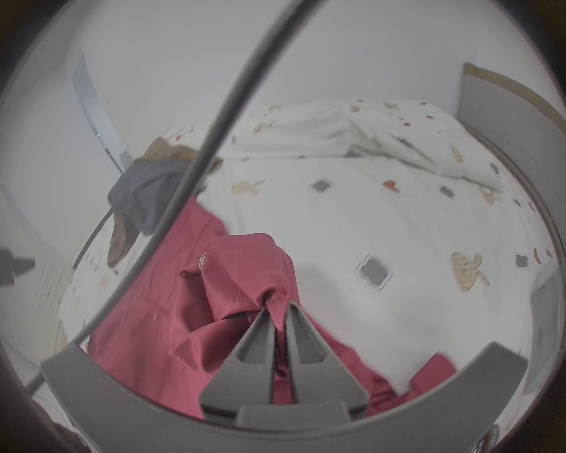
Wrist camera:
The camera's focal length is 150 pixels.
How far into the scene is point column 400, row 302, counting from the camera? I need it in millimetres. -> 144
How far into the scene is point column 355, row 351, counting from the camera? I need it in millimetres. -> 126
What is the depth value of point column 331, row 332? I need it in millimetres. -> 147
Report the depth value at point column 359, row 305. I need it in millimetres. -> 157
What's the distance from my viewpoint to point column 410, row 284? I need it in millimetres. -> 152
Next, the distance between point column 355, row 351 and point column 331, row 332. I need it in millimetres. -> 34
